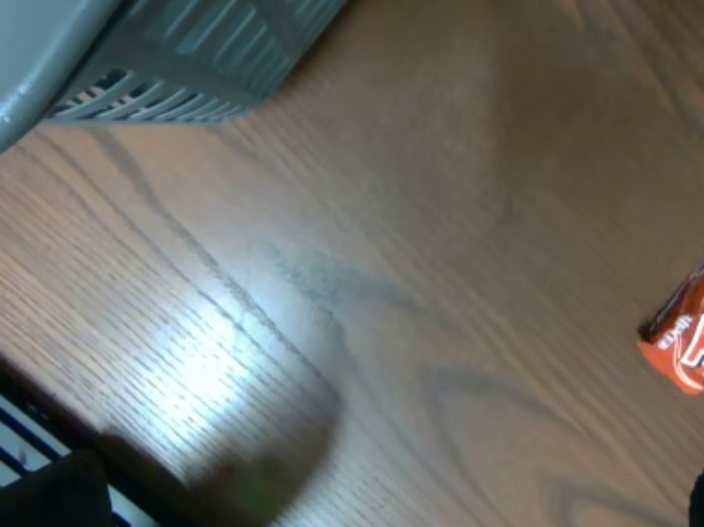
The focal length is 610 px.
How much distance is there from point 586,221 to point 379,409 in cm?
17.0

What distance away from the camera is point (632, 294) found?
0.353 m

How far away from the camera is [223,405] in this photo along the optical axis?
381 millimetres

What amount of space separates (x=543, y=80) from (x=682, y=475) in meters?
0.261

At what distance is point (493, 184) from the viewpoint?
0.354m

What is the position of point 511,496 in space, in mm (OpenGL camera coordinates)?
(102, -148, -373)

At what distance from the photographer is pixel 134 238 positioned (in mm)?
375

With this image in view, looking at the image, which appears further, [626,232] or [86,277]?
[86,277]

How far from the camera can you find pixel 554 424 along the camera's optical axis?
14.39 inches

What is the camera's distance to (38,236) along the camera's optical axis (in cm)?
38.0

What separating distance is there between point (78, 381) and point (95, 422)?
28mm

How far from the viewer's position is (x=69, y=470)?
8.9cm

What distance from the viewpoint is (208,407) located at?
38.2 cm

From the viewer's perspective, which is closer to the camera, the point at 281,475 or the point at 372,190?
the point at 372,190

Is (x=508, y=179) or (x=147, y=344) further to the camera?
(x=147, y=344)

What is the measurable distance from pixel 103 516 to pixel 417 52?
309mm

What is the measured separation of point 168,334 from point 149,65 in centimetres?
22.2

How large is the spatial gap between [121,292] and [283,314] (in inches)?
3.93

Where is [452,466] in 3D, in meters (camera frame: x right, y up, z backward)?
(0.064, -0.128, -0.374)

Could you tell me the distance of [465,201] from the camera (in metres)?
0.356

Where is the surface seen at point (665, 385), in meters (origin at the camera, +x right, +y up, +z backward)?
(0.195, -0.075, -0.357)
